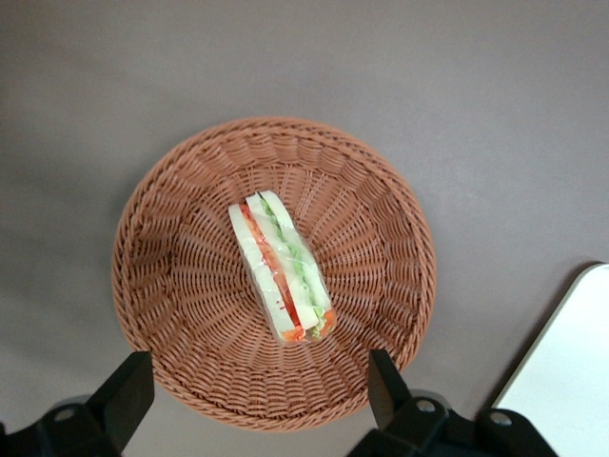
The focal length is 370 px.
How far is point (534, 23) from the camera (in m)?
0.347
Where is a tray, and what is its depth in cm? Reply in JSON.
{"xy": [571, 372], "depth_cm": 40.6}
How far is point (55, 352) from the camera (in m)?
0.400
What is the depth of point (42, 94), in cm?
35.3
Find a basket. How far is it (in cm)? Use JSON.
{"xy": [182, 287], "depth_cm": 37.3}
